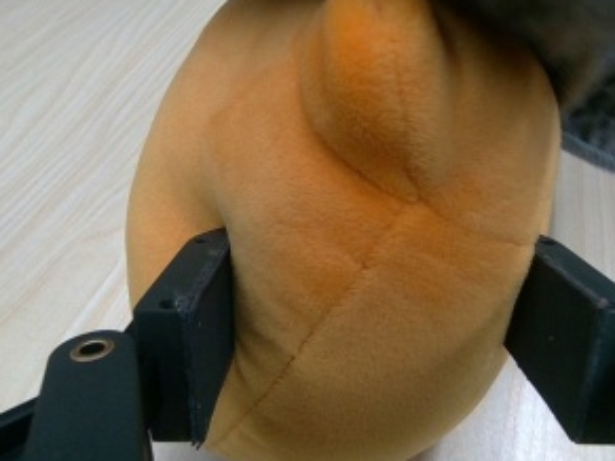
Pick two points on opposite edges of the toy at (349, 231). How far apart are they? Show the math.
Physical span ~ 8.4 cm
Endpoints: (137, 166), (521, 284)
Span in pixels = sqrt((521 - 137)**2 + (284 - 166)**2) = 402 px
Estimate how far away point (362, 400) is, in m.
0.08
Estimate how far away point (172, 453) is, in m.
0.15
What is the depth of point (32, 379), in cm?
17.3
